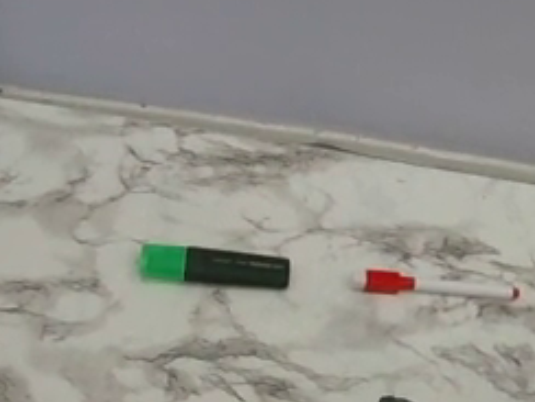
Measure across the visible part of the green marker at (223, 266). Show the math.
True size: about 10.3 cm
Edge pixels: (140, 261), (287, 271)
Size in the image = sqrt((287 - 140)^2 + (271 - 261)^2) = 147 px
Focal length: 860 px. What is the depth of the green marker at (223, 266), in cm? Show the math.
Distance from the camera = focal length * true size / size in the image = 860 * 10.3 / 147 = 60.3 cm
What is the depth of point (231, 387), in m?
0.56
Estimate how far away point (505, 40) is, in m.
0.58
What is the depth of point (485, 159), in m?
0.66
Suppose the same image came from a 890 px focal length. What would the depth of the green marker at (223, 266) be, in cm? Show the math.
Distance from the camera = focal length * true size / size in the image = 890 * 10.3 / 147 = 62.4 cm
